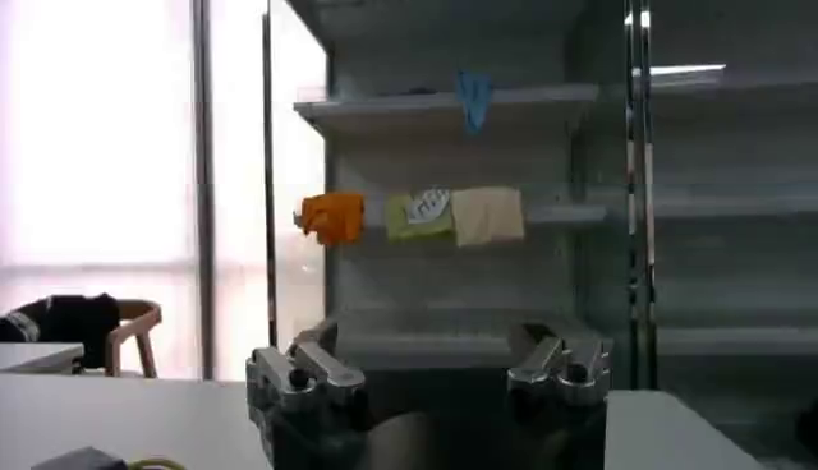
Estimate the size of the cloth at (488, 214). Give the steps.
Physical span ~ 18.9 cm
Edge pixels: (453, 219), (522, 210)
Span in pixels = sqrt((522 - 453)**2 + (219 - 210)**2) = 70 px
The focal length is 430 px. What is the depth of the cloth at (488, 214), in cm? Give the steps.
Depth = focal length * physical span / span in pixels = 430 * 18.9 / 70 = 116.1 cm
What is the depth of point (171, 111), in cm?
200.4
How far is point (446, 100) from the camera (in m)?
1.224
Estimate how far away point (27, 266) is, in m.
2.140
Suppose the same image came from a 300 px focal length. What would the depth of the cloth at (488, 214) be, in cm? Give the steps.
Depth = focal length * physical span / span in pixels = 300 * 18.9 / 70 = 81.0 cm
